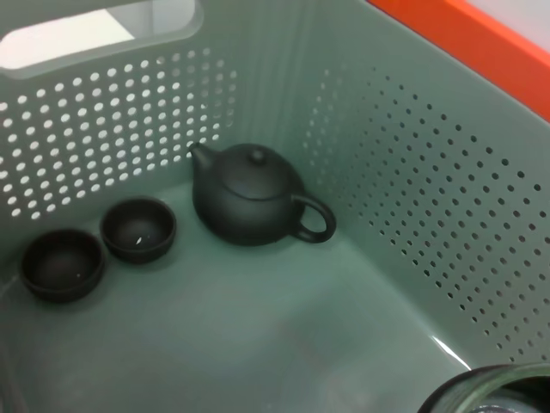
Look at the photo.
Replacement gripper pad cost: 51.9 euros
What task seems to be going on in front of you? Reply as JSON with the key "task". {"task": "placing items in a basket or picking them out of it"}
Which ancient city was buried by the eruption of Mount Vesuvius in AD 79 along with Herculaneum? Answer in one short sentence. Pompeii was buried by that eruption.
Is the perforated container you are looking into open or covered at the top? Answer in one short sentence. It is open at the top.
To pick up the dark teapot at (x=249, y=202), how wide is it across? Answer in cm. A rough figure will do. A grasp on the dark teapot at (x=249, y=202) requires a jaw opening of about 8 centimeters.
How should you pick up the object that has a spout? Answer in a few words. Gently by the handle, keeping it level.
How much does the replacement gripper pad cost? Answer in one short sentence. The replacement gripper pad costs 51.9 euros.
